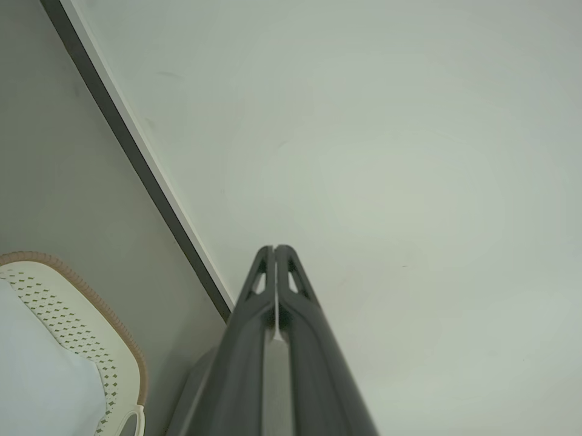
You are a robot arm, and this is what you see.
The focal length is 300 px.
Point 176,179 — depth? around 73.3 cm
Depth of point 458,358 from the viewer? around 98.1 cm
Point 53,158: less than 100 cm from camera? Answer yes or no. yes
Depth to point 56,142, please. around 52.7 cm
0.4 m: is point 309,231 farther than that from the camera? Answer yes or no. yes
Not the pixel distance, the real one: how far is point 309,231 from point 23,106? around 64.2 cm
